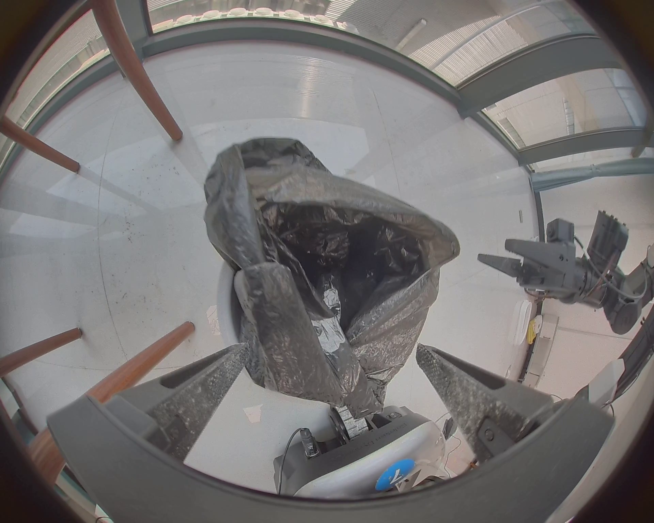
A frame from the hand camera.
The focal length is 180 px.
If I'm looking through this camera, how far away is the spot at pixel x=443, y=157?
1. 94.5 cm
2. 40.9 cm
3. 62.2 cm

3.

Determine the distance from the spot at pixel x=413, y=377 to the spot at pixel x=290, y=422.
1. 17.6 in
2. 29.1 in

1.

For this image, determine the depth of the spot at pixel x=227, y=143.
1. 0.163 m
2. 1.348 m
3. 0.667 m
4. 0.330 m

4.

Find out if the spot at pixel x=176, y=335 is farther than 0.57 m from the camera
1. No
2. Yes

1.

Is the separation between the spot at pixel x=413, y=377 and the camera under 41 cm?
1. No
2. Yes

1.

